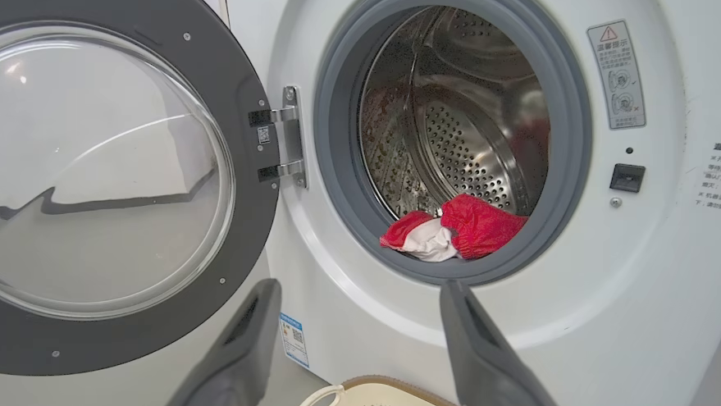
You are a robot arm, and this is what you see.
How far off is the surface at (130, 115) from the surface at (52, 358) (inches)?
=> ~10.8 in
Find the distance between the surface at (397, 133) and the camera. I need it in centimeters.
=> ~75.2 cm
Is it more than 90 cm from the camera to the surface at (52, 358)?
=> No
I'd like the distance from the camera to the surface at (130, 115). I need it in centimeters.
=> ~40.1 cm
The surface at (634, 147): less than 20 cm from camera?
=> No
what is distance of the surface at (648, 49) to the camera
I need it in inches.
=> ~11.6 in
